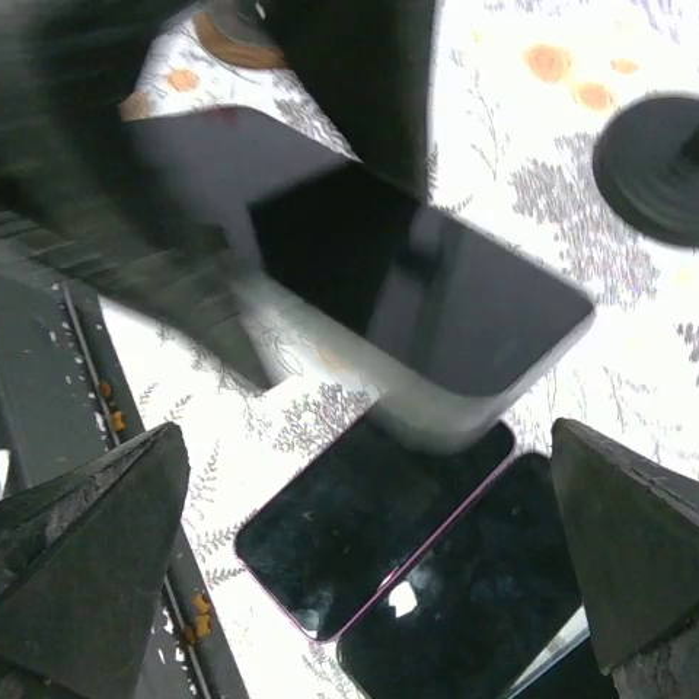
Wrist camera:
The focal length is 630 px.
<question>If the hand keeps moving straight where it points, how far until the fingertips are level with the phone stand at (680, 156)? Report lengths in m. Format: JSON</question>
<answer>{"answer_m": 0.267}</answer>
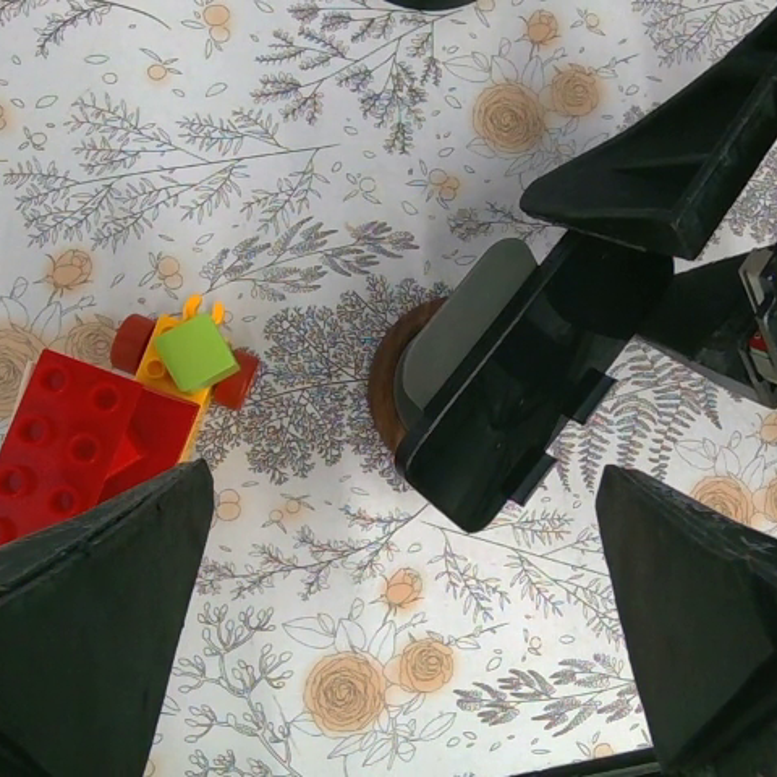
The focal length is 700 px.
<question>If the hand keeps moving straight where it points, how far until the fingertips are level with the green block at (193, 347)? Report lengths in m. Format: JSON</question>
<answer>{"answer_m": 0.113}</answer>
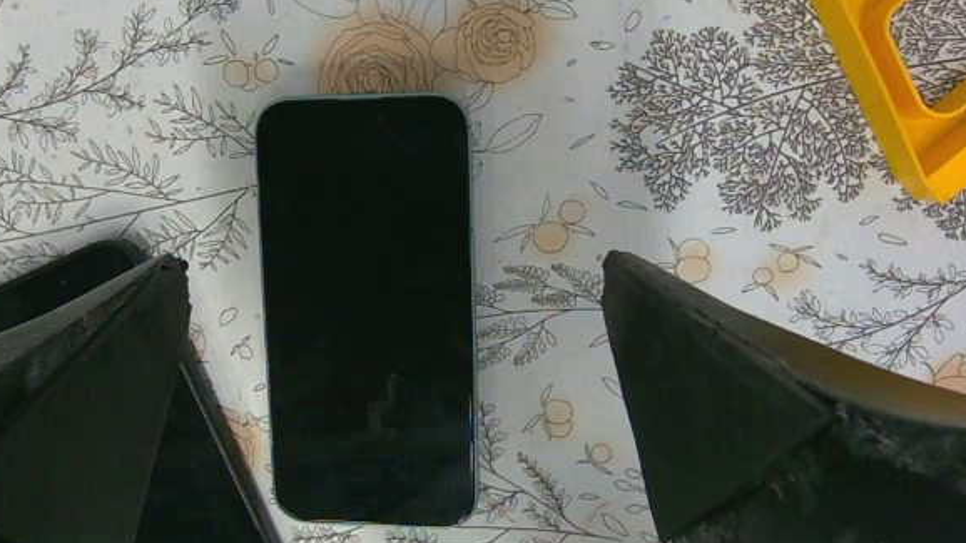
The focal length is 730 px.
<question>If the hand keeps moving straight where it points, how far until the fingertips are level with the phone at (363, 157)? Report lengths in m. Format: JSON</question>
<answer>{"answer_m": 0.075}</answer>
